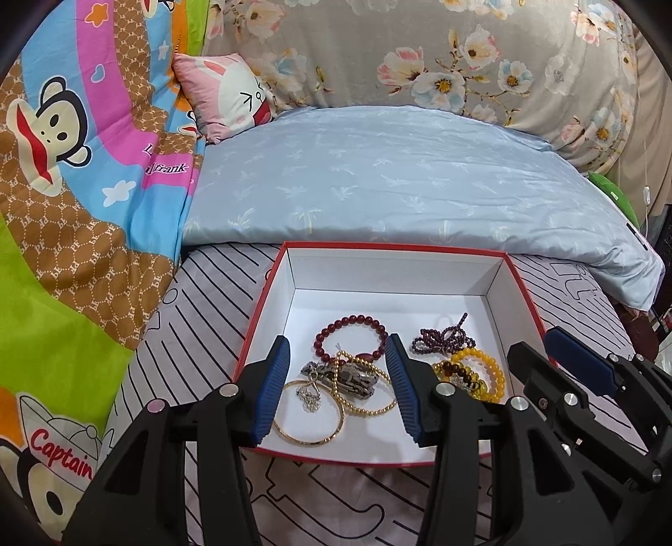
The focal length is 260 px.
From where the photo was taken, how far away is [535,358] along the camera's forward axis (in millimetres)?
89

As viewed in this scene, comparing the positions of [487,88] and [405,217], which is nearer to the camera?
[405,217]

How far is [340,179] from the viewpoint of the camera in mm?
403

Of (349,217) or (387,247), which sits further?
(349,217)

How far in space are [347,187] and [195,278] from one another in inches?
10.07

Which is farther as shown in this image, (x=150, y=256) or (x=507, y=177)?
(x=507, y=177)

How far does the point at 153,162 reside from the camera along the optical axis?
38.7 cm

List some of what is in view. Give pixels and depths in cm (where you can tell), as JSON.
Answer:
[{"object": "cartoon monkey blanket", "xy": [83, 168]}, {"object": "pale blue quilt", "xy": [398, 176], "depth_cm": 41.6}, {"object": "purple bead strand", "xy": [440, 335]}, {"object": "floral cover", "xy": [462, 54]}, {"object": "pink rabbit pillow", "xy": [226, 96], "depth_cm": 60.4}, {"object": "gold bead chain", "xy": [369, 403]}]

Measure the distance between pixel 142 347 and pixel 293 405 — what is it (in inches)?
7.24

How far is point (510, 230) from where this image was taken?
30.1 centimetres

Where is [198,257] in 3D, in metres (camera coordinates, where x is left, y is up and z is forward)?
(0.194, 0.021, 0.327)

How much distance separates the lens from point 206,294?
0.279 meters

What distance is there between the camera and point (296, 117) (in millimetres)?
775

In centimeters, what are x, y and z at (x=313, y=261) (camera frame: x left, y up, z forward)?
(2.3, 1.1, 25.4)

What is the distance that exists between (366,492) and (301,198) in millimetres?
355

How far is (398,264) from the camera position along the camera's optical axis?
0.247 metres

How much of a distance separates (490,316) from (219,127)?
2.666 ft

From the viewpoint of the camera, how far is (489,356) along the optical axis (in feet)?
0.652
